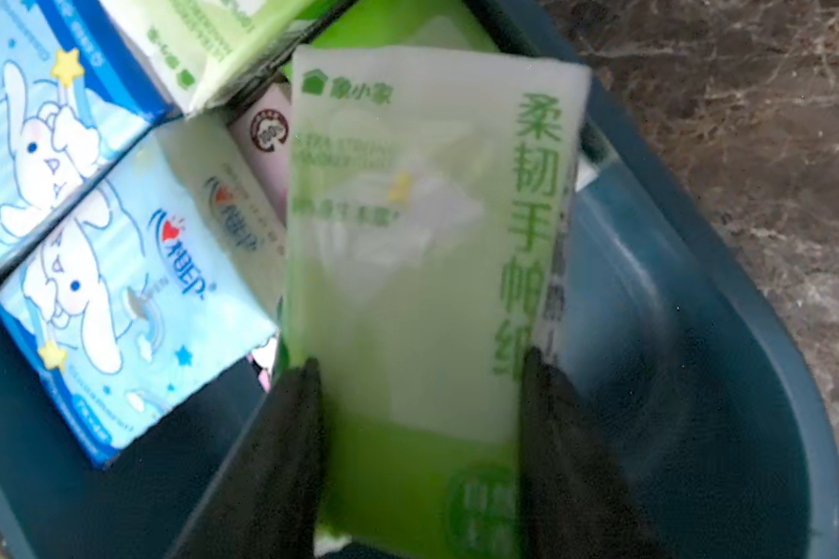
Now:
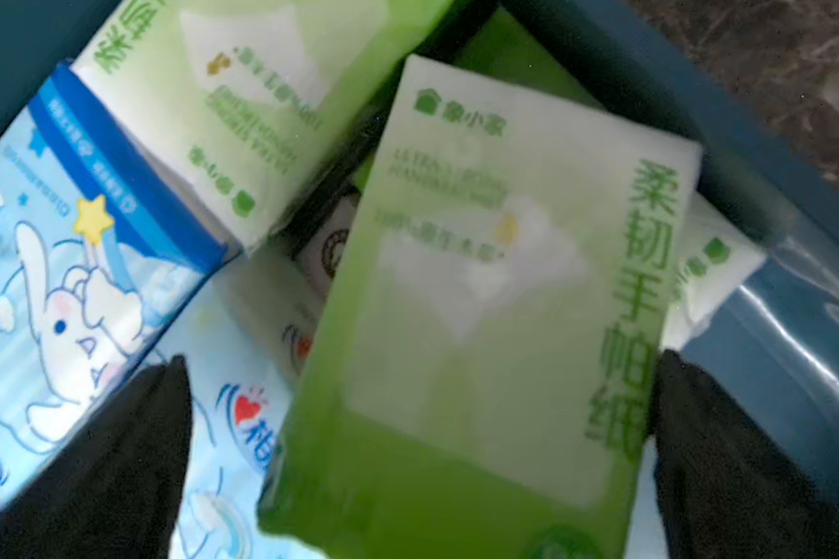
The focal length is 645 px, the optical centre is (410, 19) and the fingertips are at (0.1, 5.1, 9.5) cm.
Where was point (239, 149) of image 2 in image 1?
[187, 36]
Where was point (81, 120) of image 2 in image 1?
out of view
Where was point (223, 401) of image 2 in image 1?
[153, 223]
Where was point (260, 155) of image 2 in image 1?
[203, 44]
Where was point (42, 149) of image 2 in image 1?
[32, 5]
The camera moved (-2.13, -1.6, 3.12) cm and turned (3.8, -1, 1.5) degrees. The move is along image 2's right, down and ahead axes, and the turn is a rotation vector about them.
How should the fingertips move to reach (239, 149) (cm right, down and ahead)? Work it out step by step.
In image 1: (187, 36)
Lens distortion: small, but non-square pixels can throw off triangulation
Depth ≈ 12.1 cm
Right of the camera = (x − centre x) × depth / focal length = (239 − 410) × 12.1 / 645 = -3.2 cm
Down from the camera = (y − centre y) × depth / focal length = (149 − 19) × 12.1 / 645 = 2.4 cm
From the fingertips = (right, down, depth) − fingertips = (-3.2, 2.4, 12.1) − (0.1, 5.1, 9.5) = (-3.3, -2.7, 2.6) cm
Would the fingertips close on that exact spot? no
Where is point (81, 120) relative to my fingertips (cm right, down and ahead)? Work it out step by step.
In image 1: out of view, so can't triangulate
Depth ≈ 13.2 cm
Right of the camera ≈ -6.7 cm
Down from the camera ≈ 1.9 cm
From the fingertips = (right, down, depth) − fingertips = (-6.7, 1.9, 13.2) − (0.1, 5.1, 9.5) = (-6.8, -3.2, 3.7) cm
Would the fingertips close on that exact spot? no
